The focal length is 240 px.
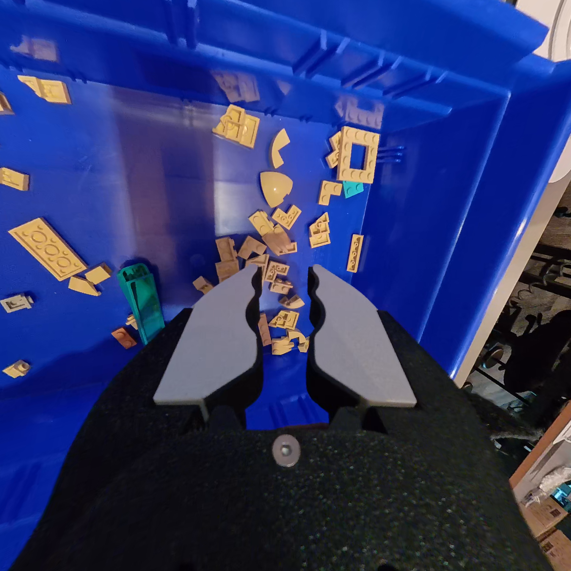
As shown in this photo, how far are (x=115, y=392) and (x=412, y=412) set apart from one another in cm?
7.8

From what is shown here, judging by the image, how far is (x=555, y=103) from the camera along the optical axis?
0.313 feet

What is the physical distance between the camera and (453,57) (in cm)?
8.6

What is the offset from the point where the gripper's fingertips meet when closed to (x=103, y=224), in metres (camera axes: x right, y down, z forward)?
(-0.105, -0.026, -0.006)

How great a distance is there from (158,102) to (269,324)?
160mm

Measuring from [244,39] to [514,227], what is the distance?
0.448ft

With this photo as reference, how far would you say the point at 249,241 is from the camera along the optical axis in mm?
169

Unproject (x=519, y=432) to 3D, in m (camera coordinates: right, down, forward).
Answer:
(0.096, 0.061, 0.098)

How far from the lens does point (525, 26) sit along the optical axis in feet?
0.239

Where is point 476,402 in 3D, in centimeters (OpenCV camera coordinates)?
(8.7, 5.3, 10.9)

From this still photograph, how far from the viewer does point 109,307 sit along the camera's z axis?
6.19 inches

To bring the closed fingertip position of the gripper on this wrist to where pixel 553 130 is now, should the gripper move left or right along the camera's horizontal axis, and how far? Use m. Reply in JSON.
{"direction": "right", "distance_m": 0.108}

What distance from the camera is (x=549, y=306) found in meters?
2.188

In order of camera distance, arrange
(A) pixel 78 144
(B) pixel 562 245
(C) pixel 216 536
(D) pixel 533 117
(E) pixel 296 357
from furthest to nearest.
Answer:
(B) pixel 562 245 → (E) pixel 296 357 → (A) pixel 78 144 → (D) pixel 533 117 → (C) pixel 216 536

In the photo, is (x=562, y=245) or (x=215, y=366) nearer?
(x=215, y=366)

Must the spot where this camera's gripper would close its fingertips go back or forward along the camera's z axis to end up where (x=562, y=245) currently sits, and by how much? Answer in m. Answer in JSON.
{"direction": "forward", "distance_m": 1.716}

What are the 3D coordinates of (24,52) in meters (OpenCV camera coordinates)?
(-0.101, -0.090, 0.093)

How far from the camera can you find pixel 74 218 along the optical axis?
13.3 centimetres

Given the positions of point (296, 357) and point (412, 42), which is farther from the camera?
point (296, 357)

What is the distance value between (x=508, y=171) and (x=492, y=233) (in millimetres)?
28

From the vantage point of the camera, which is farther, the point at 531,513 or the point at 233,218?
the point at 531,513

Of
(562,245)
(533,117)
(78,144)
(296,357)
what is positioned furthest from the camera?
(562,245)

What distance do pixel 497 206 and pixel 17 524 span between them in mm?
271

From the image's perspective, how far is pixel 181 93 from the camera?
12.2 cm

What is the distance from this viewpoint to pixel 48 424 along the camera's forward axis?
148mm

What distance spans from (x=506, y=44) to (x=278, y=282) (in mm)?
153

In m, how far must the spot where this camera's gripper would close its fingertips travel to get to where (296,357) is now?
0.108
